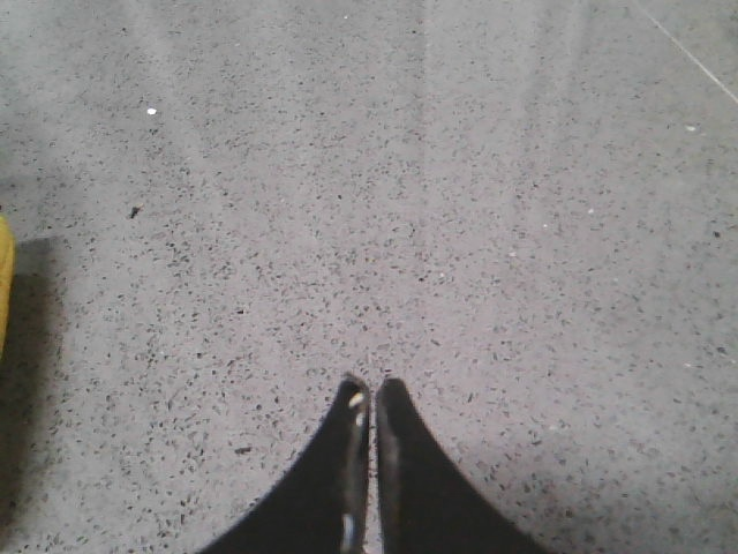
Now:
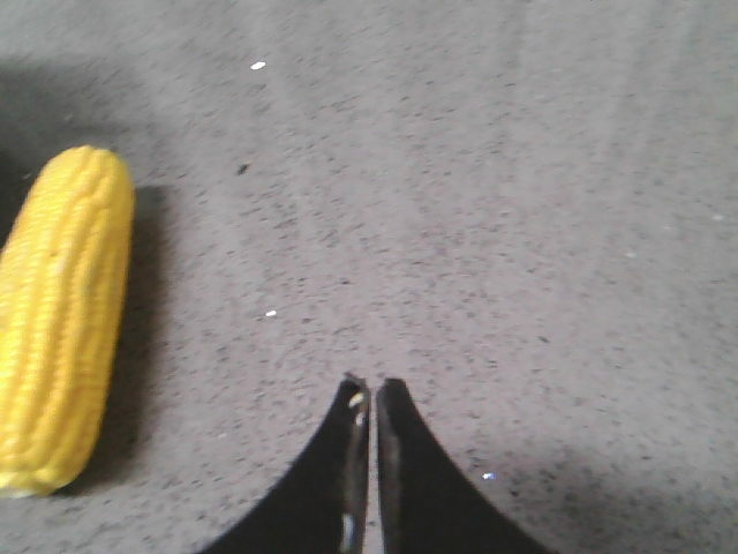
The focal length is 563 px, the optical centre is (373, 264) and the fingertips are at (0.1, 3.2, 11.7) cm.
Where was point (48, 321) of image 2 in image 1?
out of view
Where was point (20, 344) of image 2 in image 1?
out of view
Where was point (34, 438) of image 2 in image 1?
out of view
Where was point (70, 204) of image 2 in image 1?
out of view
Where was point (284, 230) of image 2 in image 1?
[176, 267]
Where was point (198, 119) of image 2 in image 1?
[89, 168]
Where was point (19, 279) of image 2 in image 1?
out of view
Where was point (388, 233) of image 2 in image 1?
[282, 259]
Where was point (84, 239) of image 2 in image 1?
out of view
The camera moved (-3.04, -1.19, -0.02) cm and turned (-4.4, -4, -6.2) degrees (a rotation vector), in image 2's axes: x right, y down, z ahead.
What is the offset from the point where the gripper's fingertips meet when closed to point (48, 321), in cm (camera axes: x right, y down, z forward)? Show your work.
Match in image 1: out of view, so can't triangulate
Estimated depth ≈ 20.6 cm
Right of the camera ≈ -11.7 cm
Down from the camera ≈ 2.1 cm
From the fingertips = (right, down, depth) - fingertips = (-11.7, 2.1, 20.6) - (0.1, 3.2, 11.7) = (-11.8, -1.1, 8.9) cm
Between the fingers? no
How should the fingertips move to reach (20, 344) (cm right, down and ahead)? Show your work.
Match in image 1: out of view, so can't triangulate
Estimated depth ≈ 19.8 cm
Right of the camera = (x - centre x) · depth / focal length = (20 - 373) · 19.8 / 563 = -12.4 cm
Down from the camera = (y - centre y) · depth / focal length = (344 - 264) · 19.8 / 563 = 2.8 cm
From the fingertips = (right, down, depth) - fingertips = (-12.4, 2.8, 19.8) - (0.1, 3.2, 11.7) = (-12.5, -0.4, 8.1) cm
Between the fingers? no
